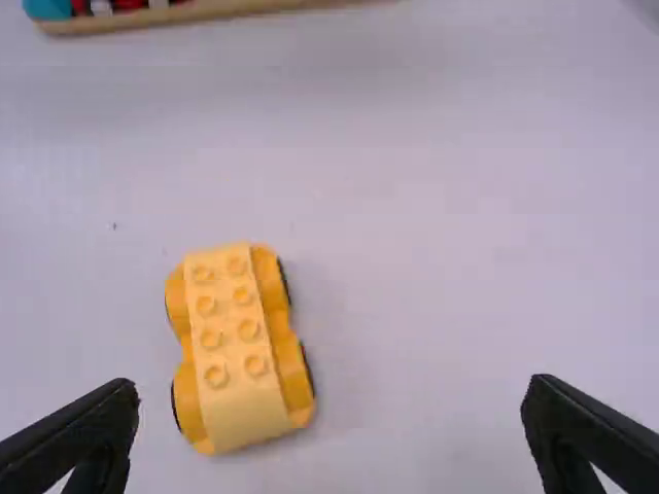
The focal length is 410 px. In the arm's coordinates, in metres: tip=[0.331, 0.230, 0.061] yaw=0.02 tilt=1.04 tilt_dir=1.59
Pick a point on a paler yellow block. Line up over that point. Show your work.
Paler yellow block: at (241, 386)
Going straight down, the gripper lands at: (336, 456)
Gap right in the image ~ -0.038 m
Gap up in the image ~ 0.021 m
Image right, in the arm's axes = (cos(yaw), sin(yaw)) = (cos(0.02), sin(0.02)) = (1.000, 0.020)
Image up, in the arm's axes = (-sin(yaw), cos(yaw)) = (-0.020, 1.000)
Move = gap right * image right + gap up * image up = -0.038 * (1.000, 0.020) + 0.021 * (-0.020, 1.000) = (-0.038, 0.020) m
New position = tip + move = (0.331, 0.230) + (-0.038, 0.020) = (0.293, 0.250) m
Length of the move = sqrt((-0.038)**2 + 0.020**2) = 0.043 m
Lined up already (within 0.02 m)? 0.043 >= 0.02, so no
